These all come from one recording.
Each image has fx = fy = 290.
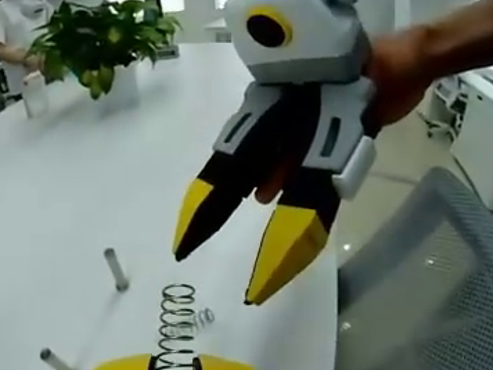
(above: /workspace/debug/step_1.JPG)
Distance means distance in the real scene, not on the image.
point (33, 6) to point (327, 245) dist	172.0 cm.
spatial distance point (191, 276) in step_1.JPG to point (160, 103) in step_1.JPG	58.1 cm.
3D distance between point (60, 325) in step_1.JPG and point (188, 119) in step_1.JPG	51.3 cm.
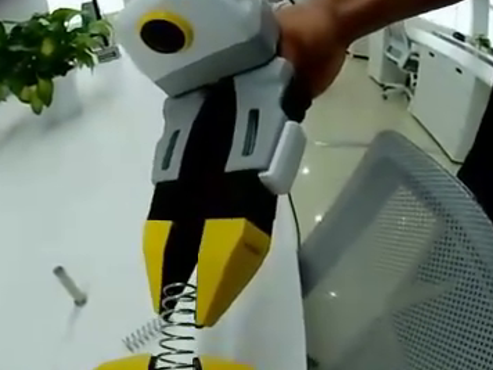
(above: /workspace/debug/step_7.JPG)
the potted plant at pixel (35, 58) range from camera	49.4 cm.
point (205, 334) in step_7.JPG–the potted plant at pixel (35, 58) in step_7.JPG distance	66.3 cm.
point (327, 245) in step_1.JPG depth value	34.9 cm.
